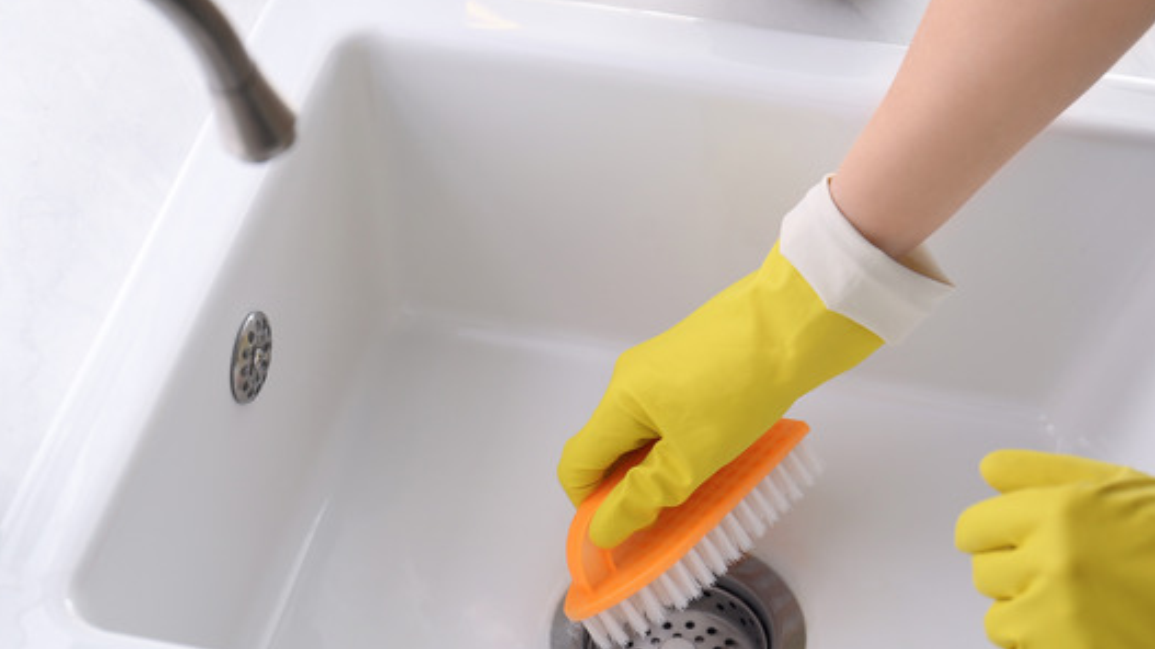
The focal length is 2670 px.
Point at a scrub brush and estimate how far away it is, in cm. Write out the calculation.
Position in the image: (682, 538)
Opposite edges: (568, 617), (807, 450)
Size in pixels = √((807 − 568)² + (617 − 450)²) = 292 px
Physical size ≈ 14.2 cm
Distance from the camera = focal length × physical size ÷ size in pixels = 2670 × 14.2 ÷ 292 = 129.8 cm
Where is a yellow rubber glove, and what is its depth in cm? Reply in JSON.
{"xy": [1149, 579], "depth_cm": 110.3}
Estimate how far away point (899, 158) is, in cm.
122.6
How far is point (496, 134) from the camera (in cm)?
138.7
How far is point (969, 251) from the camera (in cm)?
136.4
